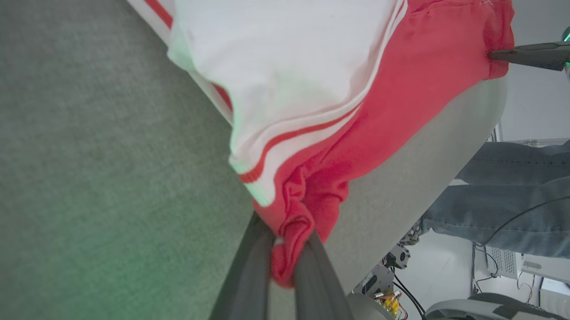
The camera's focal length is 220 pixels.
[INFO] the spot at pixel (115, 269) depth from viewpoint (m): 0.087
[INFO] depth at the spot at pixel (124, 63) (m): 0.088
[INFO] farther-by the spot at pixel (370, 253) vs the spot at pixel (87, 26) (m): 0.092
